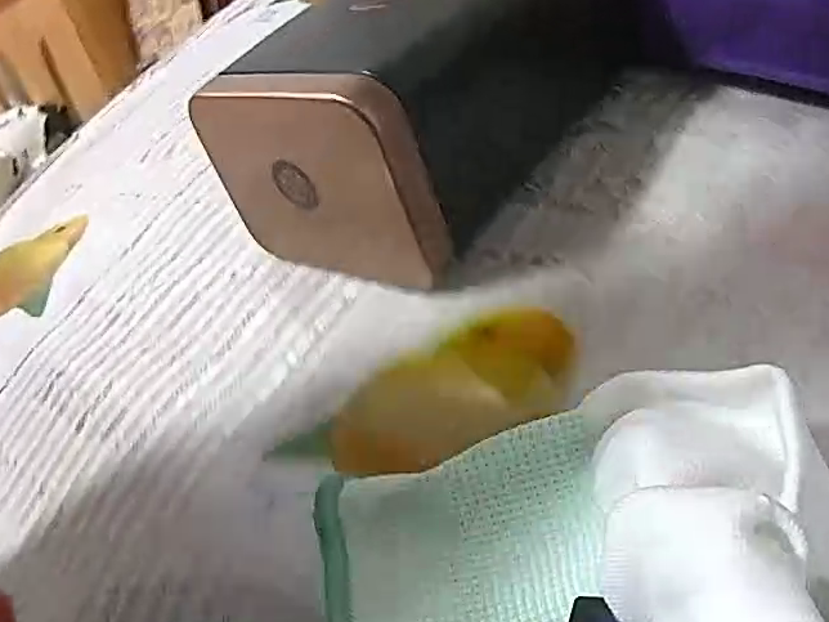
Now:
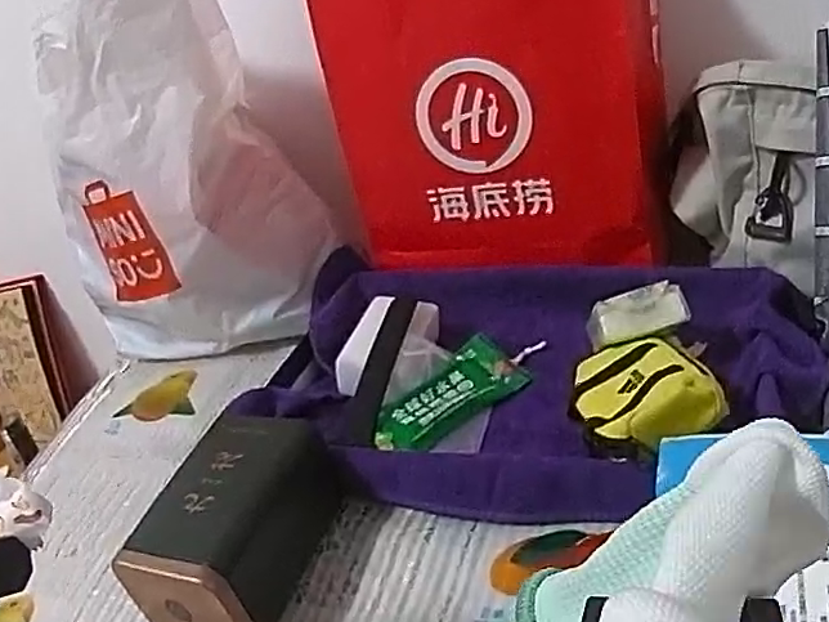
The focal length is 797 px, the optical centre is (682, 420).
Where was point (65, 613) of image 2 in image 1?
[124, 233]
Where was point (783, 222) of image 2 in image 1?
out of view
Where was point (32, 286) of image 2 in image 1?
out of view
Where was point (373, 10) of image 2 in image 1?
out of view
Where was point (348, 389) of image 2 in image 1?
out of view
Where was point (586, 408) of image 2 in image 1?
out of view
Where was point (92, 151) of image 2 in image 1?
out of view
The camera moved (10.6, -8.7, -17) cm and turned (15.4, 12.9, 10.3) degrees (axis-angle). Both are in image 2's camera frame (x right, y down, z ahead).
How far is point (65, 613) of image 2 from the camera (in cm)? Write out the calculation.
Match in image 1: (124, 233)
Lens distortion: too large to triangulate
Depth by eye: about 37.2 cm
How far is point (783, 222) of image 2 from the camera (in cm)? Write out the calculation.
Match in image 1: out of view, so can't triangulate
Depth by eye: about 52.9 cm
